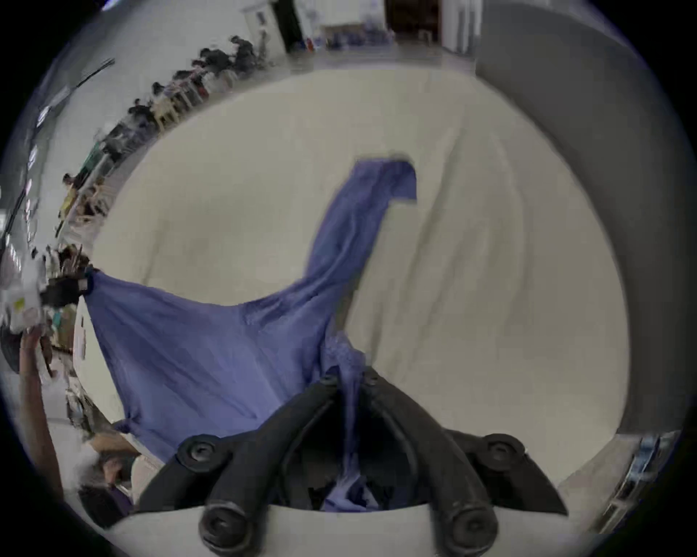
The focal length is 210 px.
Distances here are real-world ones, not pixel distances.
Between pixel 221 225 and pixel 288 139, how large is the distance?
249 mm

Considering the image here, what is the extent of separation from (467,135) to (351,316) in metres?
0.46

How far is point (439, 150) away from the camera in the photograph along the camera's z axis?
0.32 m

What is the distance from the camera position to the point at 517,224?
25.7 cm

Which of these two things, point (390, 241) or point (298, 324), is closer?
point (298, 324)

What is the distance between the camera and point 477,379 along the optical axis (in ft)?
0.66

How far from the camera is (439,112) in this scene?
0.38 m

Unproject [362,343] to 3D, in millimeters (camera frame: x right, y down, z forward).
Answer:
(16, 76, 231)

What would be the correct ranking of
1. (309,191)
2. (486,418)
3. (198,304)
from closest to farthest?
(486,418) → (198,304) → (309,191)

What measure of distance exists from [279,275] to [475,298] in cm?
26.2

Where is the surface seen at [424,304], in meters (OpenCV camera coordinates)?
(0.092, 0.032, 0.238)

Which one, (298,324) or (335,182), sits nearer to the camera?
(298,324)

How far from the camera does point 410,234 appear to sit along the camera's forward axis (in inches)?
10.65

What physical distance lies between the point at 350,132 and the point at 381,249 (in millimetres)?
293

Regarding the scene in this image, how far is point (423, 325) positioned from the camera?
0.23 m

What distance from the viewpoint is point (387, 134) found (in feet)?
1.16

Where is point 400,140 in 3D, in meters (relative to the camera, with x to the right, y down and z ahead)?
(0.102, -0.273, 0.342)

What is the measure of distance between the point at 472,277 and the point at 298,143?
42.1cm

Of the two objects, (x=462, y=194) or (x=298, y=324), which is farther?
(x=462, y=194)

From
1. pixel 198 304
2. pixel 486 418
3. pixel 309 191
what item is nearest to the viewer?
pixel 486 418

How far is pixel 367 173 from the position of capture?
0.30 metres

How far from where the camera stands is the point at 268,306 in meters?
0.22

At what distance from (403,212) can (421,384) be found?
23.1 centimetres
